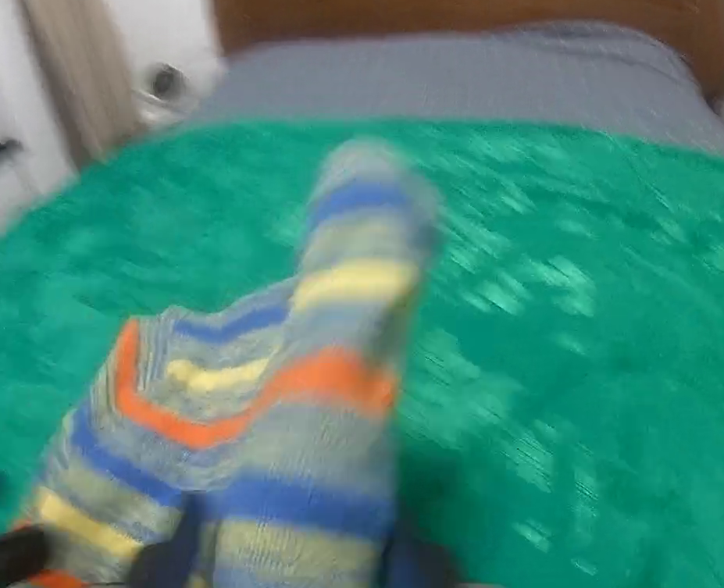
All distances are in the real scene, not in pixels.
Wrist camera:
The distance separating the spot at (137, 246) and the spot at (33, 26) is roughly 195.2 centimetres.
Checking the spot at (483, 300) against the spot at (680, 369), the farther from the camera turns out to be the spot at (483, 300).
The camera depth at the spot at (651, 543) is 17.8 centimetres.
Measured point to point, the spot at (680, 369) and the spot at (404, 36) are 137.4 centimetres apart.
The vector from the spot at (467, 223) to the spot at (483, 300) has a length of 13.1 centimetres.
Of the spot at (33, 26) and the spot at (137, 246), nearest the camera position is the spot at (137, 246).
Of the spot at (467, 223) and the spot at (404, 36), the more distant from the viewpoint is the spot at (404, 36).
